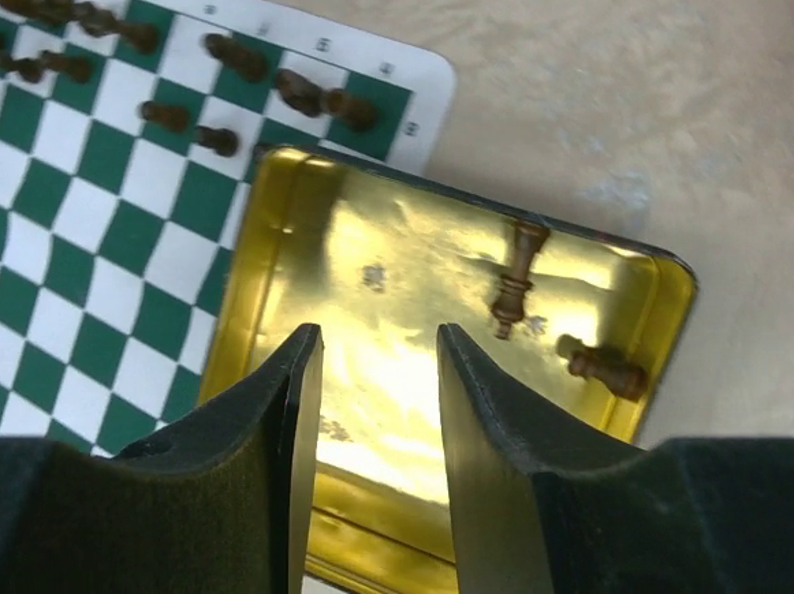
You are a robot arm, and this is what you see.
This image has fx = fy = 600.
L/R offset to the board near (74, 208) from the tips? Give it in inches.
left 7.3 inches

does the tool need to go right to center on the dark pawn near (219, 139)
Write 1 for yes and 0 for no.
0

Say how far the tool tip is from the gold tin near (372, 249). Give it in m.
0.139 meters

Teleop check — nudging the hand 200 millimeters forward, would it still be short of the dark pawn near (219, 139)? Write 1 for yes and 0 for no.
0

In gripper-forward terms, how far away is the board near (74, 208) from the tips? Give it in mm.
174 millimeters

